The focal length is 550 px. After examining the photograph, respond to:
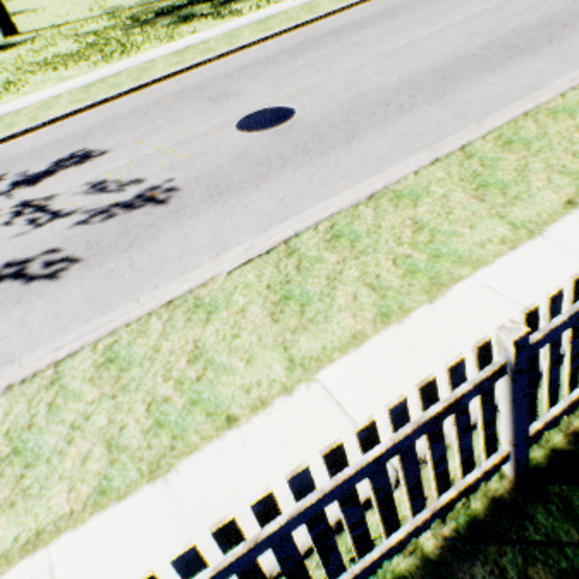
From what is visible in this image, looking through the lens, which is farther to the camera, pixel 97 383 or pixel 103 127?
pixel 103 127

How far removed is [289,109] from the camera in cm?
978

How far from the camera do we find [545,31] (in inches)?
385

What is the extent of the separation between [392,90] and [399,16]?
4989 millimetres

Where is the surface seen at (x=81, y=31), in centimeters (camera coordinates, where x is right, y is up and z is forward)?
(-887, 1104, 2256)

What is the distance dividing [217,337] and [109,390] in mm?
1062

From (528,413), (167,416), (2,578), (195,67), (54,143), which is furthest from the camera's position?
(195,67)

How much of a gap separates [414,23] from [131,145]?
23.4ft

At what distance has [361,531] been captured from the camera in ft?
10.4

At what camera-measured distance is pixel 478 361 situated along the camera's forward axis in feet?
9.79

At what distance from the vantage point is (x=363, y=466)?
2.80 m

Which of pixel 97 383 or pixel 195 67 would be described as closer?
pixel 97 383

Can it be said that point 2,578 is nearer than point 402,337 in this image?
Yes

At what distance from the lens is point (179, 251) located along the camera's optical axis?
22.6 feet

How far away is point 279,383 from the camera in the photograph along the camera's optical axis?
469cm

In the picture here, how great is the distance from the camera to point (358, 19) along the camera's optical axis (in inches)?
537

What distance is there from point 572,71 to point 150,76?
32.3 ft

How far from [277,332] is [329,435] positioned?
1.25 meters

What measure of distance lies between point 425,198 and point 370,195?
69cm

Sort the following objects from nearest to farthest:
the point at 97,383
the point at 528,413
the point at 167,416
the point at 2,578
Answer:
the point at 528,413, the point at 2,578, the point at 167,416, the point at 97,383

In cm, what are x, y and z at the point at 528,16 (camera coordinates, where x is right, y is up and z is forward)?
(494, 565, 1069)

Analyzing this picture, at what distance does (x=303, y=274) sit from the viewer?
5741mm

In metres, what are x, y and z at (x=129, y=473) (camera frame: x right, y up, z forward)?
(-1.21, -1.37, 4.38)
